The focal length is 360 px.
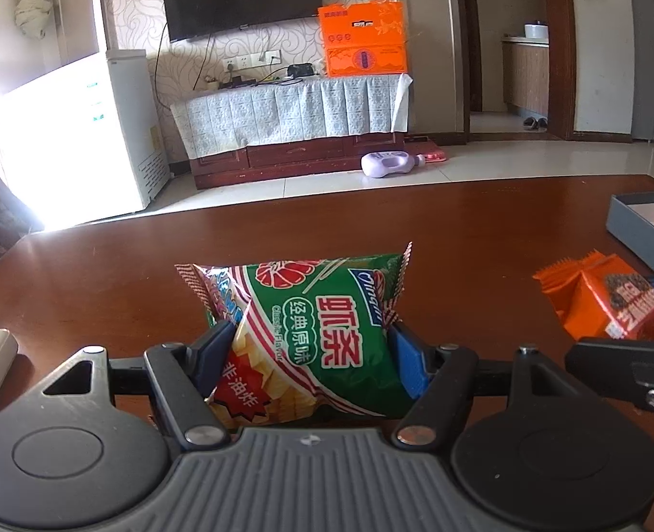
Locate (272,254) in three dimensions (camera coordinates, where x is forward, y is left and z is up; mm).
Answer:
(347, 53, 11)

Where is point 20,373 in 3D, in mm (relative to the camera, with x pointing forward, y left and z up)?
(216, 264, -101)

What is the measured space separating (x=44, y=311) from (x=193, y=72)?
6.880 ft

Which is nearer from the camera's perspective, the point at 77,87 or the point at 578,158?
the point at 77,87

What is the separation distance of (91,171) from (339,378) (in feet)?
6.423

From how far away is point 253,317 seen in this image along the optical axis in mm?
120

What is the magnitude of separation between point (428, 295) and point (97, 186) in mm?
1901

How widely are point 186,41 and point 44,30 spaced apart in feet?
3.726

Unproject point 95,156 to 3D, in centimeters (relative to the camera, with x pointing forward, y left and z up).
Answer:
(149.9, 118.4, 54.4)

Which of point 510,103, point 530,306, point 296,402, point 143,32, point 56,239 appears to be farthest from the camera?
point 510,103

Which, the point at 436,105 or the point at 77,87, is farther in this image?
the point at 436,105

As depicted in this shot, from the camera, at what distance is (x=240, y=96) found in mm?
1618

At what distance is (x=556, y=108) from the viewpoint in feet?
7.392

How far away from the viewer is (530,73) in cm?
261.0

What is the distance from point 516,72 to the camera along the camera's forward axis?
282.7 cm

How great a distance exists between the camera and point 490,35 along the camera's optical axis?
2876 millimetres

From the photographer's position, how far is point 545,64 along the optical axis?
2.343 metres

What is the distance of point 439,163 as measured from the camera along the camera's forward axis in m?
1.900

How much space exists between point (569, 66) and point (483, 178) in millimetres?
1492

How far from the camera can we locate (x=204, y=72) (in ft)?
6.226

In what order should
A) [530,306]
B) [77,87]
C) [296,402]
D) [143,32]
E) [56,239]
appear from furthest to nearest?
[143,32] → [77,87] → [56,239] → [530,306] → [296,402]

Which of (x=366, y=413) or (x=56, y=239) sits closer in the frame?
(x=366, y=413)

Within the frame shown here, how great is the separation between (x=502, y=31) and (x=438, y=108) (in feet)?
6.482
